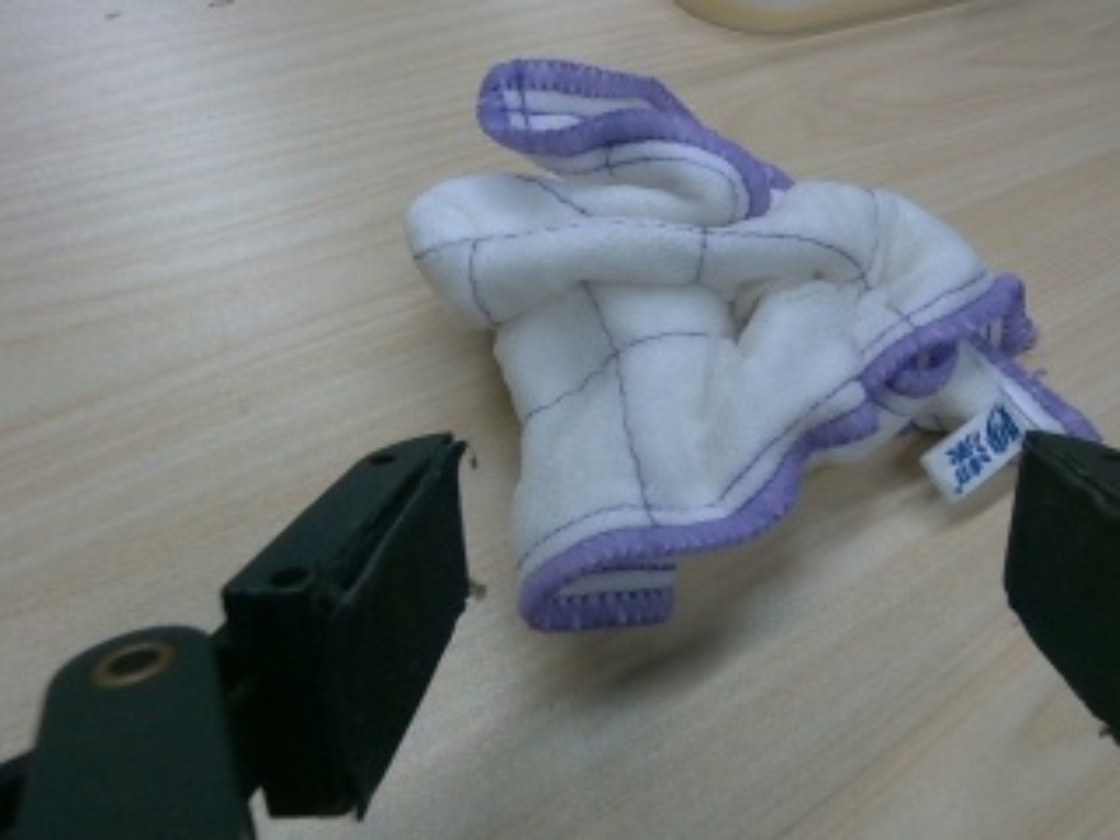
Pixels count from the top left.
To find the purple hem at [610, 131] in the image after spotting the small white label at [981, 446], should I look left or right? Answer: Left.
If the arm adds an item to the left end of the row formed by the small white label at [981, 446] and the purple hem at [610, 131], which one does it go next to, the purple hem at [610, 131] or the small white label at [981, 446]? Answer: The purple hem.
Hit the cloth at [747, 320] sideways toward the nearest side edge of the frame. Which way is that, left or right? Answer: Right.
